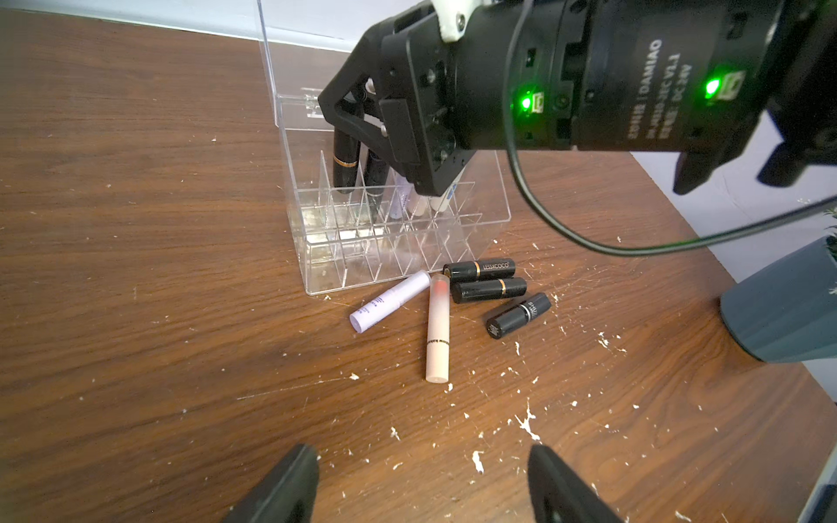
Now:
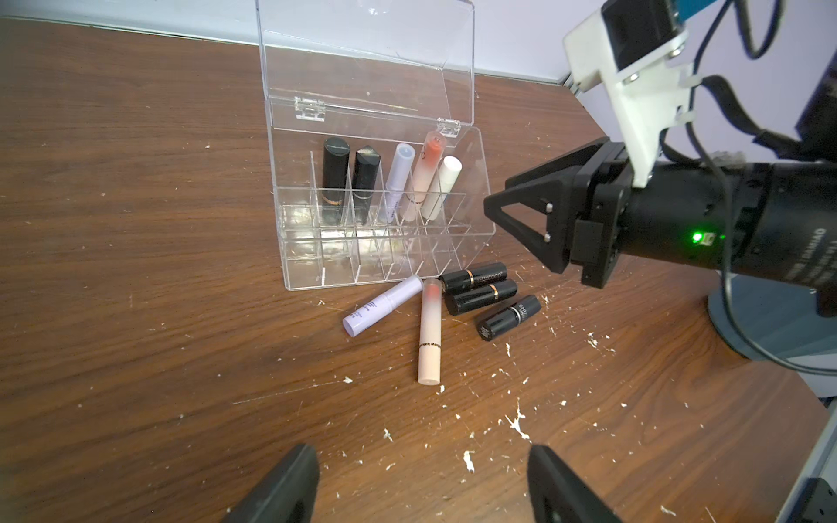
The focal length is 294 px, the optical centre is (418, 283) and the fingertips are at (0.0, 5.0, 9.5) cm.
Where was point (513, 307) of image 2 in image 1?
[522, 304]
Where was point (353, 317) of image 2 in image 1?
[360, 312]
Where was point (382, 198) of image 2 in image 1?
[394, 193]
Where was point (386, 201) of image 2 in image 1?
[397, 196]
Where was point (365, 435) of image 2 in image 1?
[371, 433]
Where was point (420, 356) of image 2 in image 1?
[427, 353]
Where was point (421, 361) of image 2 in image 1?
[429, 358]
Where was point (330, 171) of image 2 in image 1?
[341, 168]
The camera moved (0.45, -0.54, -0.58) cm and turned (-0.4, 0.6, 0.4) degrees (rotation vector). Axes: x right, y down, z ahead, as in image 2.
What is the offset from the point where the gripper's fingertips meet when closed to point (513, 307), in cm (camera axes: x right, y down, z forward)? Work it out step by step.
Same point in image 1: (522, 304)
Lens distortion: small
Without the rotation = (522, 304) rotated by (0.4, -0.6, -0.4) degrees = (519, 301)
Parallax in x = 519 − 513 = 6 px, too small to triangulate
Estimated depth ≈ 30.0 cm
Right of the camera ≈ 9.6 cm
Down from the camera ≈ 2.2 cm
Offset = (right, down, depth) − fingertips = (9.6, 2.2, 30.0) − (0.0, 5.0, 9.5) = (9.6, -2.8, 20.5) cm
Would closing now pinch that exact spot? no
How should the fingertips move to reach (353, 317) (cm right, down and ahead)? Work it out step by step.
Same point in image 1: (360, 312)
Lens distortion: small
Without the rotation = (360, 312) rotated by (0.4, -0.6, -0.4) degrees = (357, 310)
Parallax in y = 310 − 317 = -7 px, too small to triangulate
Estimated depth ≈ 24.3 cm
Right of the camera ≈ -5.4 cm
Down from the camera ≈ 2.6 cm
Offset = (right, down, depth) − fingertips = (-5.4, 2.6, 24.3) − (0.0, 5.0, 9.5) = (-5.4, -2.4, 14.8) cm
Would closing now pinch that exact spot? no
